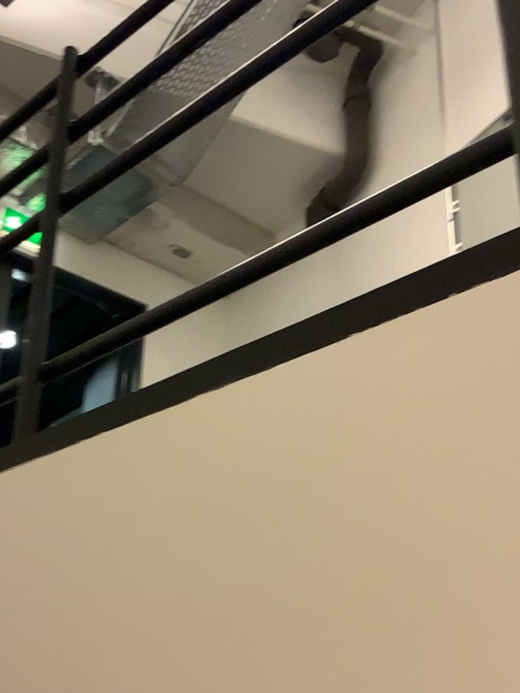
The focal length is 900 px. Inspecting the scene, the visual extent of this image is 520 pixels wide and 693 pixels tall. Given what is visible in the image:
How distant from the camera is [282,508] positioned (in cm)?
100

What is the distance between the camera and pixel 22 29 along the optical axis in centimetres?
473

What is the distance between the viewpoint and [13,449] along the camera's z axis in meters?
1.46

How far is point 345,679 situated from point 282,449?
282 mm

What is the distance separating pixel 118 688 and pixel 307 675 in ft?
0.96

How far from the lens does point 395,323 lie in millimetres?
994

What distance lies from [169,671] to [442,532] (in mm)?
379

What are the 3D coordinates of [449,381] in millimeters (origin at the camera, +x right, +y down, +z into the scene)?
(191, 36, 913)

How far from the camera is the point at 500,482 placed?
2.72 feet

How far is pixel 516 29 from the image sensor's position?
1.11 m

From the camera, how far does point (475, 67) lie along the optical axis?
4.34 m

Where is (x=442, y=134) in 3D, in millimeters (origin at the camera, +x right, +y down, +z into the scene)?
(883, -1027, 4500)

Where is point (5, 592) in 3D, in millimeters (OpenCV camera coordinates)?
(-380, 366, 1304)

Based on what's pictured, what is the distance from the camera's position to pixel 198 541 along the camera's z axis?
1073 mm

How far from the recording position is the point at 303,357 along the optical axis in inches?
42.7

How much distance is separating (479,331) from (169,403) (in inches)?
18.5
